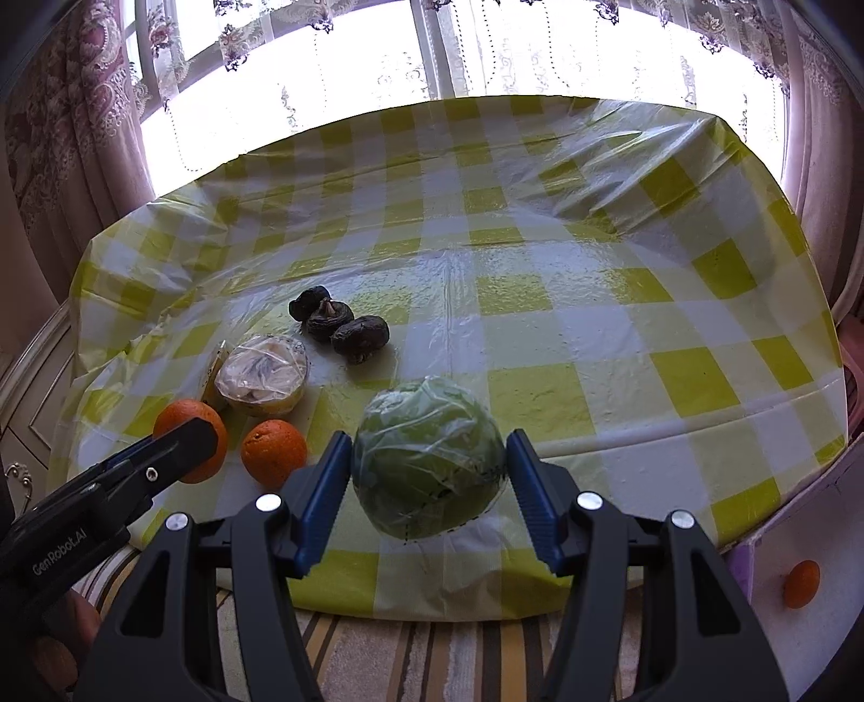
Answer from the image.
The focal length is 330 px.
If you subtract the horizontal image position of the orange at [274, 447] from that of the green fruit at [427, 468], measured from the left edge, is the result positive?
Yes.
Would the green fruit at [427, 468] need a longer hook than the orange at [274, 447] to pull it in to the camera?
No.
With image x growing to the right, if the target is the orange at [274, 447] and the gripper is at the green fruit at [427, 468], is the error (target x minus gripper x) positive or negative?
Negative.
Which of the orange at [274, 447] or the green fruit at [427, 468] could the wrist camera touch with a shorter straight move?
The green fruit.
